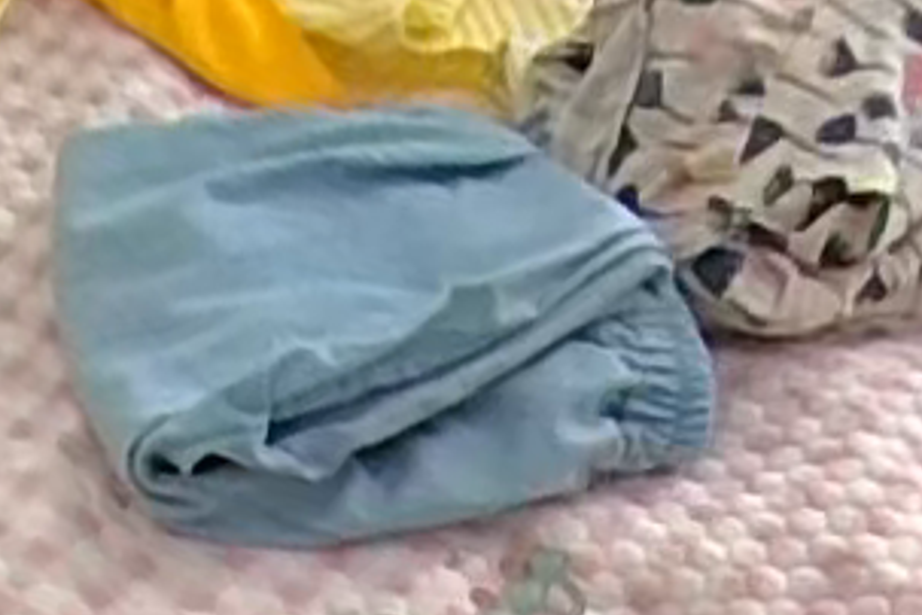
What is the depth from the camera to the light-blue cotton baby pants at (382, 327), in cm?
71.8
